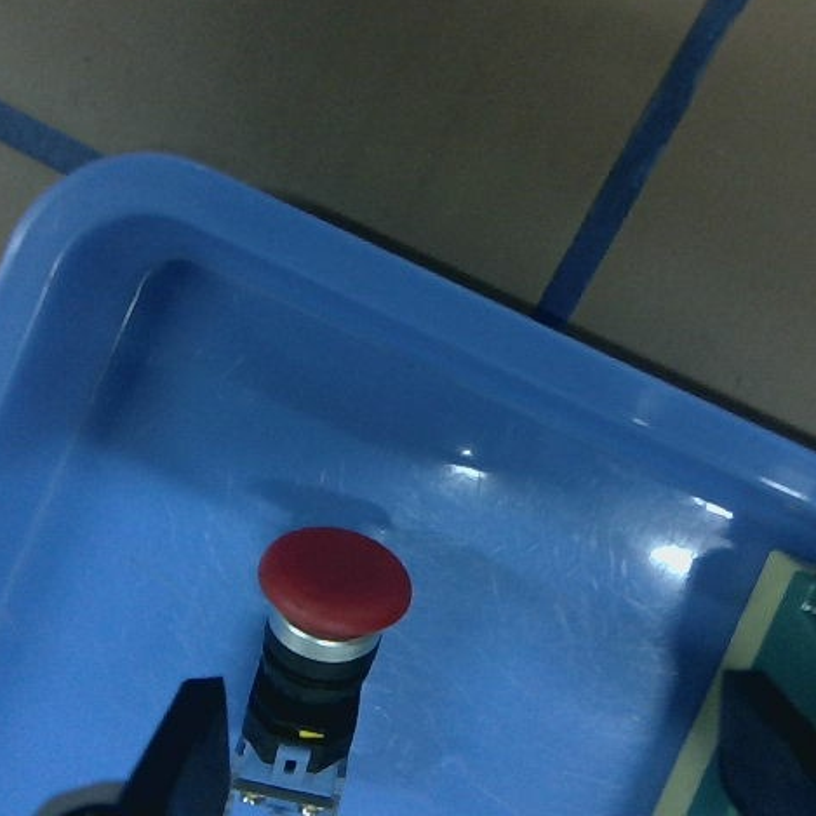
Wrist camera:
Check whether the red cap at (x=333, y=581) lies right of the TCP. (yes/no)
No

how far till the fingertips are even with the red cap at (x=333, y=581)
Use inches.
The red cap at (x=333, y=581) is 1.3 in ahead.

